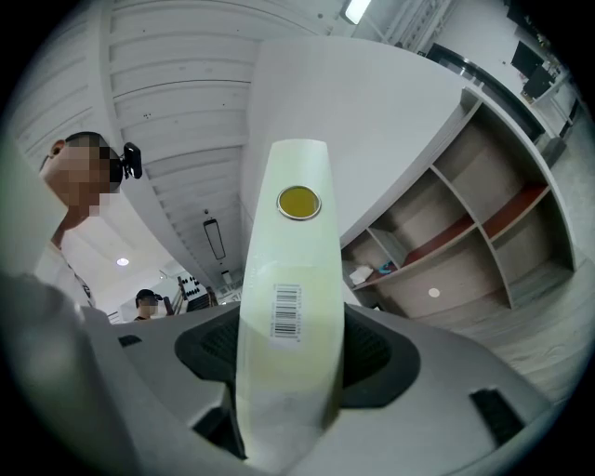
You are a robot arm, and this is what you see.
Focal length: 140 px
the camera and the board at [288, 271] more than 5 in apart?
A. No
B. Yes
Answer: A
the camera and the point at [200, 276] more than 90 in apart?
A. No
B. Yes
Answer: B
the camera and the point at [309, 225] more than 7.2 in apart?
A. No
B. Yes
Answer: A
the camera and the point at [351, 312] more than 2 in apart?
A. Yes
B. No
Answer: A
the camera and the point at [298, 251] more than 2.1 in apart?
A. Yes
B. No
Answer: A
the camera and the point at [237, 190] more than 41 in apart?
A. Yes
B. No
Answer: A
